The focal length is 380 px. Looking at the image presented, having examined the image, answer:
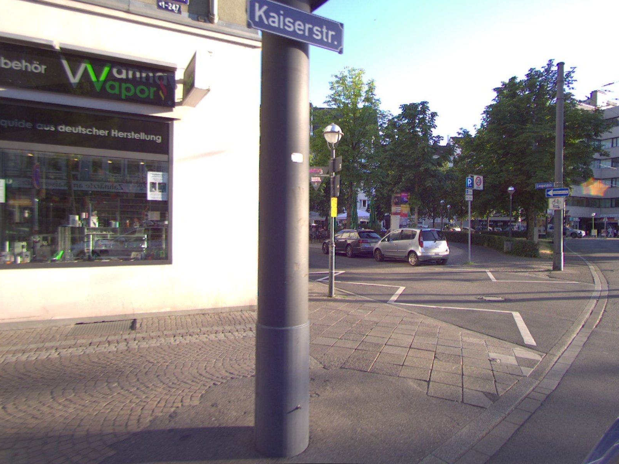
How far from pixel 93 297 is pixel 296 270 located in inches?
336

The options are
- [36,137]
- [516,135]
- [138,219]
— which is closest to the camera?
[36,137]

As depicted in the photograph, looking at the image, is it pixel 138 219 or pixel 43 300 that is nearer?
pixel 43 300

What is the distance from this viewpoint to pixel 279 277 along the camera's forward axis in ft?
37.2

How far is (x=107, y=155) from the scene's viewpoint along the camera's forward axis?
573cm

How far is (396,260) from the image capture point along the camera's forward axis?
17.5 meters

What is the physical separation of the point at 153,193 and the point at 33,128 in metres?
1.71

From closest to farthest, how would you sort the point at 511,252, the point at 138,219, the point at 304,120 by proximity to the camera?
the point at 304,120 → the point at 138,219 → the point at 511,252

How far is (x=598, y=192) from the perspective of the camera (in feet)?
249

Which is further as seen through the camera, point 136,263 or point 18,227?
point 18,227

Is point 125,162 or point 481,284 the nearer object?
point 125,162

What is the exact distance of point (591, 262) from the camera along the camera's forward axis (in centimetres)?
1632

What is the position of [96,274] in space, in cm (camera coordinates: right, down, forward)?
(-311, 59, 573)

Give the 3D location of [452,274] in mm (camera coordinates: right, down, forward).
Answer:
(4815, 1367, 12722)

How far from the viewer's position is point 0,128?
5256 mm

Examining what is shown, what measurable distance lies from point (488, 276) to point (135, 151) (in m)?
10.9

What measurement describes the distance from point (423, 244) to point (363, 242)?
14.9 feet

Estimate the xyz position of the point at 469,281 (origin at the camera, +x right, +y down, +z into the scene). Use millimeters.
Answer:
(4810, 1425, 11353)

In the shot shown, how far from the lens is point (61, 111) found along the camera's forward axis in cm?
546

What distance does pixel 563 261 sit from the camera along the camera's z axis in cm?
1631

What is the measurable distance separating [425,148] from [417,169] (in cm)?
184

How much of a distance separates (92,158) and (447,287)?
28.4 ft

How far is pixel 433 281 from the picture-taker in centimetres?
1129
